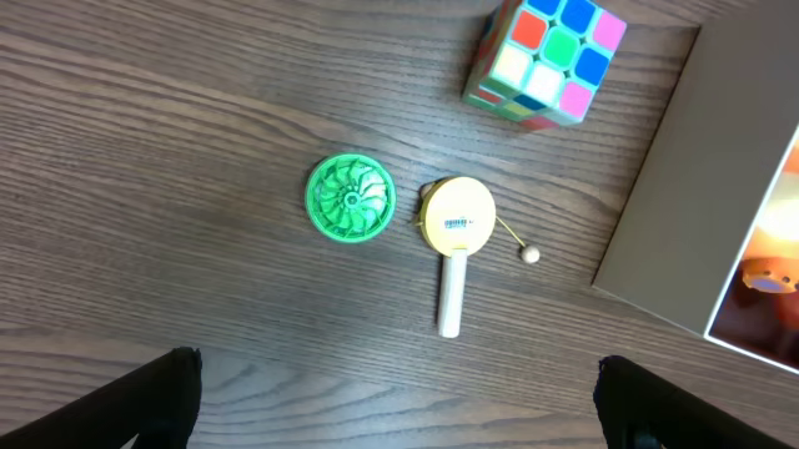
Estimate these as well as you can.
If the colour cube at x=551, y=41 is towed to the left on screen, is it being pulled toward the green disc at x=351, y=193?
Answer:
yes
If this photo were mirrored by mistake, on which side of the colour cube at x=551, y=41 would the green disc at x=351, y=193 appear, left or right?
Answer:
right
